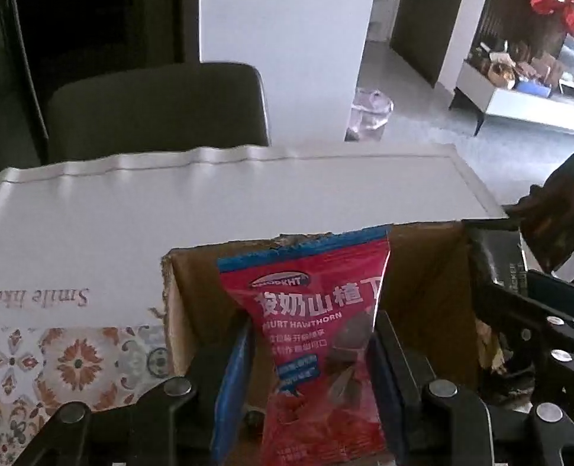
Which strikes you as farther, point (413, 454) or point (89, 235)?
point (89, 235)

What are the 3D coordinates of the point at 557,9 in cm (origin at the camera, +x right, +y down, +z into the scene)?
(174.9, -147.4, 154.4)

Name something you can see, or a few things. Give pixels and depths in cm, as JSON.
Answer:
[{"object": "red packet", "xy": [320, 347], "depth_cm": 10.6}]

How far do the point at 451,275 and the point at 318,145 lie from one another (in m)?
0.341

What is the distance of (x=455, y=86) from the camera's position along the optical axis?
2229 mm

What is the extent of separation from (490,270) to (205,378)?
0.428ft

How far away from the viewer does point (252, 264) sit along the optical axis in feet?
0.373

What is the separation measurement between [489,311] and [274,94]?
1290 mm

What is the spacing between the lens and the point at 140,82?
500 millimetres

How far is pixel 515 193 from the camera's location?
5.561ft

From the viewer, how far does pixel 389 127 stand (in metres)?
2.041

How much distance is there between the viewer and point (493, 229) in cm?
15.5

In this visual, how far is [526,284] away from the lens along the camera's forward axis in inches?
5.75

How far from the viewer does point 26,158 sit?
4.358 feet

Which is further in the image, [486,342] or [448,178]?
[448,178]

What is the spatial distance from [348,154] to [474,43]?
2125mm

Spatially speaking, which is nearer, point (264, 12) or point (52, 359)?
point (52, 359)

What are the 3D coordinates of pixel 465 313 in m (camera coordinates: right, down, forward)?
(0.151, 0.069, 0.278)
